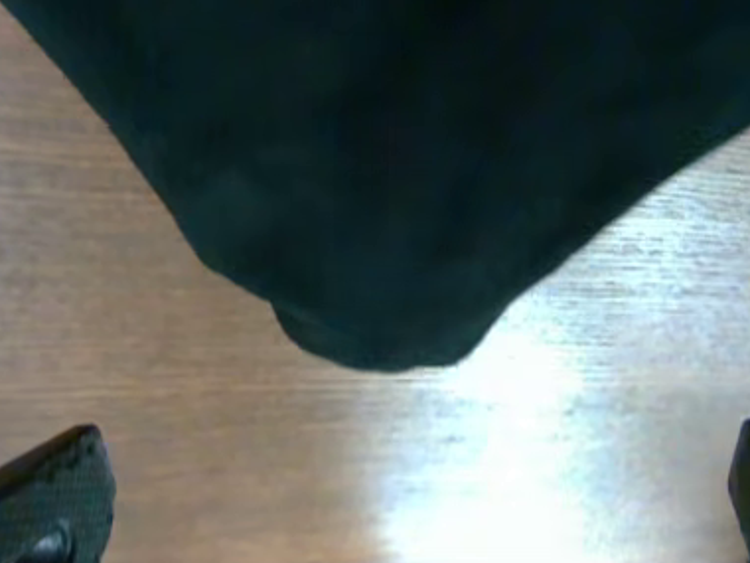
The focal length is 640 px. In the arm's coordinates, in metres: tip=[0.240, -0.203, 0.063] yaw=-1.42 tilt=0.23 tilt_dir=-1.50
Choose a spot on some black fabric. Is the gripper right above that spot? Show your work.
Black fabric: at (405, 64)
Going straight down, the gripper lands at: (356, 240)
Offset right in the picture ≈ 0.012 m
Offset up in the picture ≈ 0.042 m
Picture right, in the arm's axes = (cos(yaw), sin(yaw)) = (cos(-1.42), sin(-1.42)) = (0.150, -0.989)
Picture up, in the arm's axes = (-sin(yaw), cos(yaw)) = (0.989, 0.150)
Move = offset right * picture right + offset up * picture up = 0.012 * (0.150, -0.989) + 0.042 * (0.989, 0.150) = (0.043, -0.006) m
Target = tip + move = (0.240, -0.203) + (0.043, -0.006) = (0.283, -0.209) m
Distance to move = sqrt(0.043^2 + (-0.006)^2) = 0.043 m
Lined up (within 0.02 m)? 0.043 >= 0.02, so no
